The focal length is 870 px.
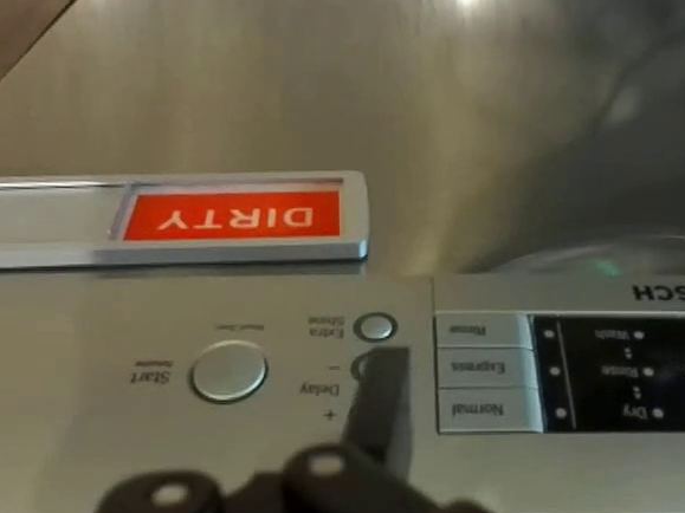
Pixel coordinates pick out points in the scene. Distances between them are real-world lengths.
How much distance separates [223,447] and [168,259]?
0.297 feet

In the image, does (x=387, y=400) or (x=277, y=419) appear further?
(x=277, y=419)

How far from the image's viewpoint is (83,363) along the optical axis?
0.848ft

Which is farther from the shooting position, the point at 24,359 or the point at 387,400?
the point at 24,359

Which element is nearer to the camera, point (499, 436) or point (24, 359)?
point (499, 436)

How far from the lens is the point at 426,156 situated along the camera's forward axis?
0.375m

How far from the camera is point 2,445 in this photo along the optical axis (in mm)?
240

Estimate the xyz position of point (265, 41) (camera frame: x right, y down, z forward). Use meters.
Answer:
(-0.039, -0.115, 0.486)

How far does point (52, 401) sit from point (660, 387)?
0.556ft

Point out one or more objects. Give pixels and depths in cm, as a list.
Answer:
- round Start button [227, 372]: 25.0 cm
- DIRTY sign [233, 219]: 32.1 cm

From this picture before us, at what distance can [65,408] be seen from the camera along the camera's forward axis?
24.6 centimetres

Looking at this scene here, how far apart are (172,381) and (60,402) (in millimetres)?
29

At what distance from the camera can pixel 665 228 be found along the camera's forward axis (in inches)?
12.89

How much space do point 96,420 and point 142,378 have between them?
0.017 meters

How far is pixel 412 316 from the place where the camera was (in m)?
0.263

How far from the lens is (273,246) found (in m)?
0.301

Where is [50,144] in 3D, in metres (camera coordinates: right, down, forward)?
(-0.116, -0.045, 0.378)

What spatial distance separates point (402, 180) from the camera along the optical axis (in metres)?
0.356
